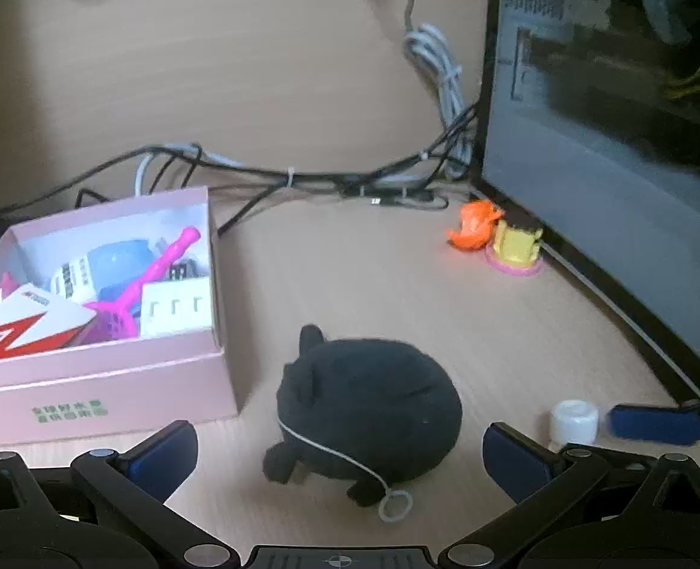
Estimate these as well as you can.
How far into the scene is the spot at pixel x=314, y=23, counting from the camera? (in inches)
about 16.3 in
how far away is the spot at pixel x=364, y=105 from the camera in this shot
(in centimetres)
about 48.1 cm
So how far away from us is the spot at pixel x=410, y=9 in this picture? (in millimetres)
about 404 mm
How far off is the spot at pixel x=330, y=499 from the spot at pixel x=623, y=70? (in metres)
about 0.357 m
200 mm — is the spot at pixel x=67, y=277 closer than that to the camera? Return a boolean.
false
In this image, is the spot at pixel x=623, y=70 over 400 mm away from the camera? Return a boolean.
false
